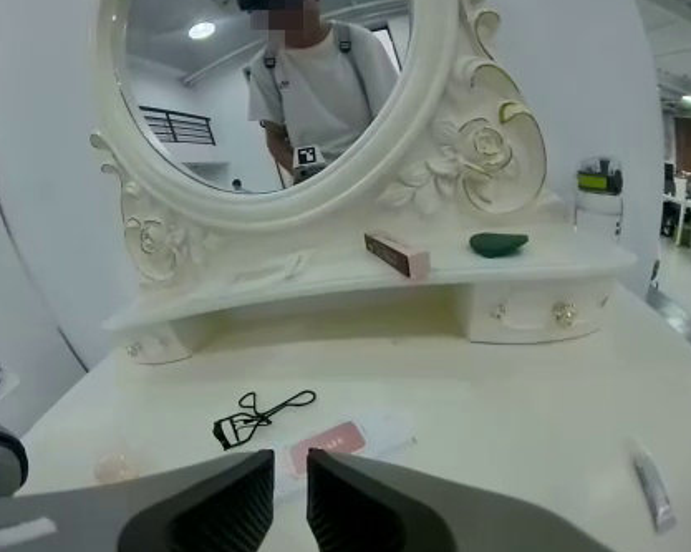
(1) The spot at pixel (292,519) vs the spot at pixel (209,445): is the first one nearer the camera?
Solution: yes
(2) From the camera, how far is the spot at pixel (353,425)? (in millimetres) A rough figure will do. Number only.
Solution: 170
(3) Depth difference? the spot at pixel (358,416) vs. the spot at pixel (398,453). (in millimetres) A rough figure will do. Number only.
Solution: 37
